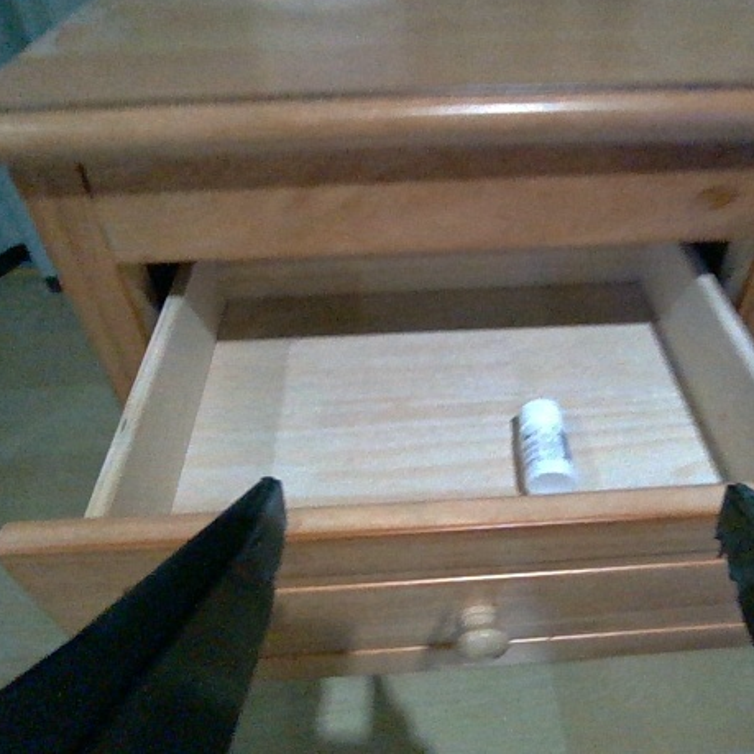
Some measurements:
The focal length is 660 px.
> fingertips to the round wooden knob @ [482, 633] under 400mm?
yes
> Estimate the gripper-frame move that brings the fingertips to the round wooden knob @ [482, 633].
right 10mm, down 174mm and forward 113mm
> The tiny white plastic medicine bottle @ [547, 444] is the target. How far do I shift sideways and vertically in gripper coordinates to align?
right 53mm and down 153mm
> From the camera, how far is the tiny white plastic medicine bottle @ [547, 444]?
371mm
